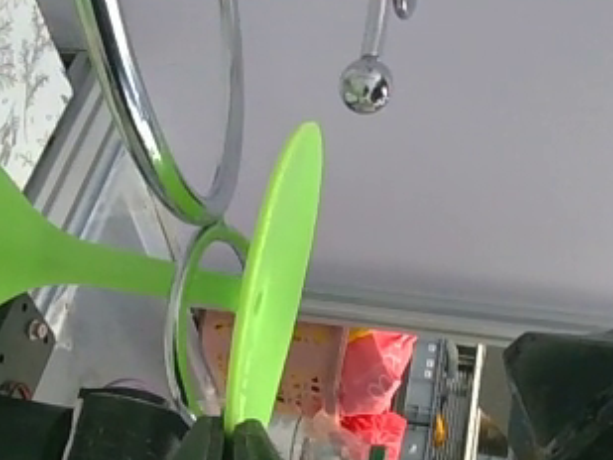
What's the camera depth reading for the spot at pixel column 211, row 326?
a: 88 cm b: 59 cm
a
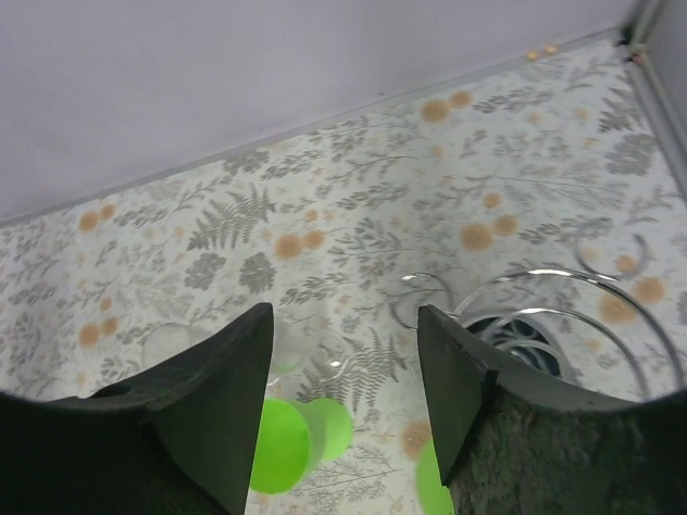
What's the camera depth reading for the spot at pixel column 404, row 206?
a: 60 cm b: 84 cm
a
